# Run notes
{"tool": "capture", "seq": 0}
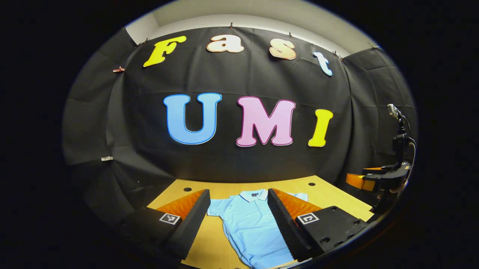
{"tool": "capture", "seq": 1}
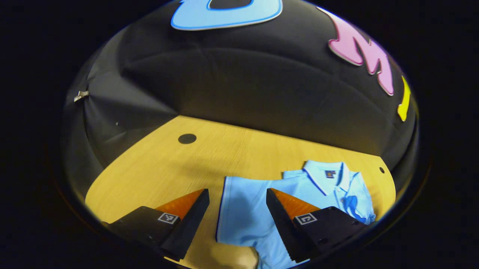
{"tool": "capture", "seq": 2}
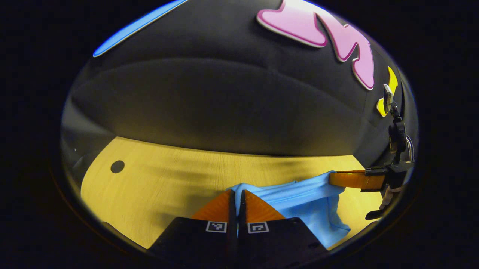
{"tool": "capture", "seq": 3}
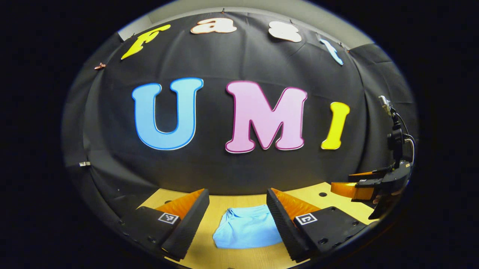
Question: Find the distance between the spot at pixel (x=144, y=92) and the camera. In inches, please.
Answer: roughly 14.2 inches

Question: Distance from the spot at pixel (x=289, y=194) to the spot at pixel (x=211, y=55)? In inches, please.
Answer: roughly 34.0 inches

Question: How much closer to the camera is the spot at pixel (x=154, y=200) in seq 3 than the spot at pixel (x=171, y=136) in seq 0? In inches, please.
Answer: 7.3 inches

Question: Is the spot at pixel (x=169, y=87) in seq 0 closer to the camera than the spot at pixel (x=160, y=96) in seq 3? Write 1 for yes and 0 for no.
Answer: 0

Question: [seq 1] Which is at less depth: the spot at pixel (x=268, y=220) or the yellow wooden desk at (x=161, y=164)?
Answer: the spot at pixel (x=268, y=220)

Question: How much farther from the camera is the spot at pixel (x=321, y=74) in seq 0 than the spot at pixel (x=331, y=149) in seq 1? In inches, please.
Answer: 10.7 inches

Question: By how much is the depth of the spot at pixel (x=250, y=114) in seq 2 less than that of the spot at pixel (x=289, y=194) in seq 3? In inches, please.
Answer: 13.5 inches

